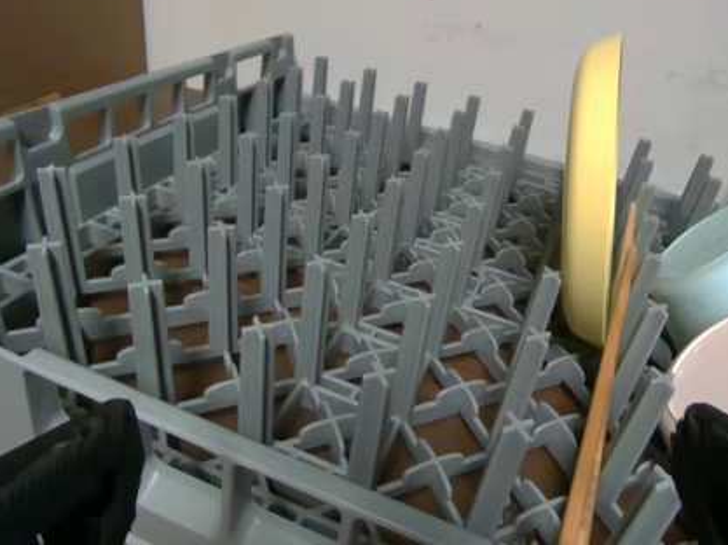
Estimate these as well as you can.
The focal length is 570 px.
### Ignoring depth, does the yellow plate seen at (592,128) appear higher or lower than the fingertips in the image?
Higher.

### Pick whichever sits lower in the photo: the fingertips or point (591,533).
Point (591,533).

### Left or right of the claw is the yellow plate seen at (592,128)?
Right.

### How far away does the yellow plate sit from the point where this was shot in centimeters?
26 cm.

